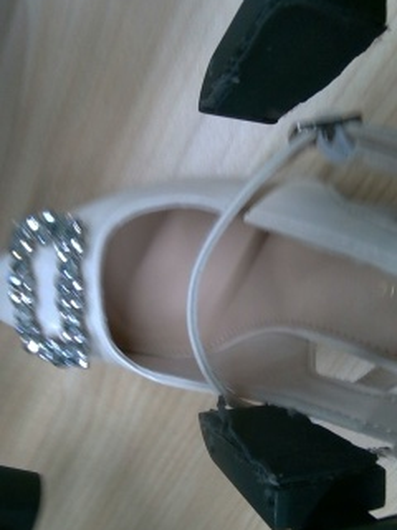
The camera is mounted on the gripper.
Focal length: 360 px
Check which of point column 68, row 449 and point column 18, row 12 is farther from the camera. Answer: Point column 68, row 449
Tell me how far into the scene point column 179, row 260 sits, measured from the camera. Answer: 15.8 centimetres
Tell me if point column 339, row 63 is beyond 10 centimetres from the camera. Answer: Nope
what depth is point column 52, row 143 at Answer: 16.9 centimetres
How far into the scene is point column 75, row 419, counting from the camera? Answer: 18.8 centimetres
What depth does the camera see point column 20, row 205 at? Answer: 17.7 centimetres
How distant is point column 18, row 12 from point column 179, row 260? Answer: 12.8 centimetres
